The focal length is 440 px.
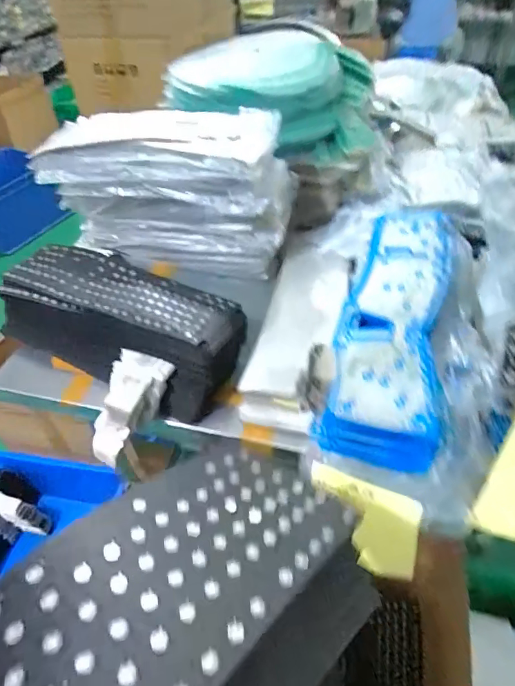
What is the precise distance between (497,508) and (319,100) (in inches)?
37.49

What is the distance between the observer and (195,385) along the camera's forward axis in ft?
2.29

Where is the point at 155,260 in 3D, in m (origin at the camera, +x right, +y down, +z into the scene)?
(-0.228, -0.184, 0.985)

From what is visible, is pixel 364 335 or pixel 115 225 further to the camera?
pixel 115 225

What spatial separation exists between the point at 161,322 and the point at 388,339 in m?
0.34

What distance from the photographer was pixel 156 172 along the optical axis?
81.3 cm

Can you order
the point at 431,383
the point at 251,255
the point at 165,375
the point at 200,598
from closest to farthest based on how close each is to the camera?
the point at 200,598 < the point at 431,383 < the point at 165,375 < the point at 251,255

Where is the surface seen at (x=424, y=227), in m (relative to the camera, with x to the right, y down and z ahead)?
(0.290, -0.201, 0.767)

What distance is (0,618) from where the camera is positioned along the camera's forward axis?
0.727 ft

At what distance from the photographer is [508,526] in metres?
0.52

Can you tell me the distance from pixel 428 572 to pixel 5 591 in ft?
3.40

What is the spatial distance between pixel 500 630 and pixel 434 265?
2.696ft

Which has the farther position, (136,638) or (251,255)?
(251,255)

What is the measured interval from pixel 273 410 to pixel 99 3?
122.7cm

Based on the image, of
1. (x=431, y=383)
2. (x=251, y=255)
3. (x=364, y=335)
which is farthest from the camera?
(x=251, y=255)

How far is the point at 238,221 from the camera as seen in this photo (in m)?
0.88

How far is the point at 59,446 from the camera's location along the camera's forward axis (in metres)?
1.30

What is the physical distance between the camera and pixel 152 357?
692 mm

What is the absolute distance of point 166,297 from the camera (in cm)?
73.1

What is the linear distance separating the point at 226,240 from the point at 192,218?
82 mm

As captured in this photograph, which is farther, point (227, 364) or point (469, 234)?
point (469, 234)

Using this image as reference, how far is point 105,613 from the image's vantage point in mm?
224

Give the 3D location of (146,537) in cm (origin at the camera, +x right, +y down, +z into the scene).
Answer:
(-6.8, 11.9, 26.9)
